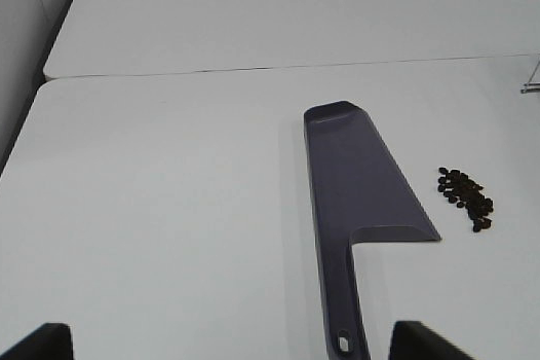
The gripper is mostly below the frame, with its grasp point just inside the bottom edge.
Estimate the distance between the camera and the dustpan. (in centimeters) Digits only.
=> 51.2
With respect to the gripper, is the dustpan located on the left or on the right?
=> right
